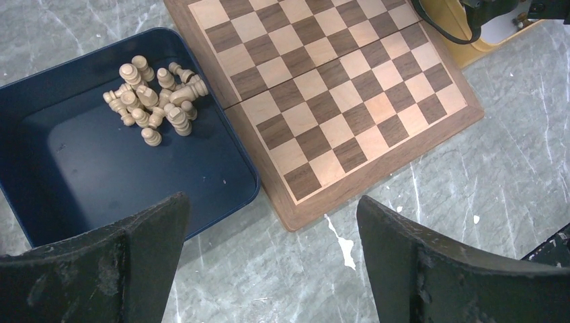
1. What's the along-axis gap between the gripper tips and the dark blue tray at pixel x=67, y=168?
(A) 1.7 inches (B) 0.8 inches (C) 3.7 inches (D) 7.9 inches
(C)
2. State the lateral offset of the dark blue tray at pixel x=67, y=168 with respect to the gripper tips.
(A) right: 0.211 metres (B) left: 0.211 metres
(B)
